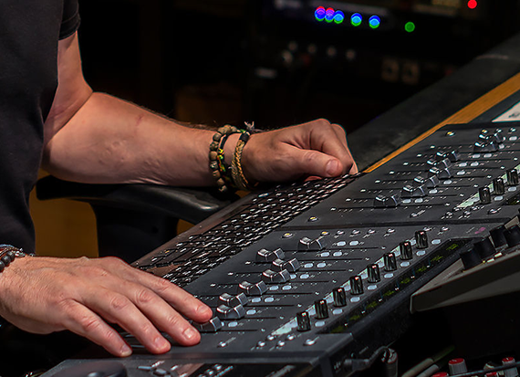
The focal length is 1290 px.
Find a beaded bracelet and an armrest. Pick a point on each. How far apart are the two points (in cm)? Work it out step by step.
Beaded bracelet: pixel (220, 159), depth ≈ 144.7 cm
Armrest: pixel (137, 211), depth ≈ 144.1 cm
Gap in the image plane ≈ 10.9 cm
Depth gap = 144.7 − 144.1 = 0.6 cm
Total distance = √(gap in the image plane² + depth gap²) = √(10.9² + 0.6²) = 10.9 cm
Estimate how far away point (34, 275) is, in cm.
114.1
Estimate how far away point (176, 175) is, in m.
1.47
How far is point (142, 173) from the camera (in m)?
1.47
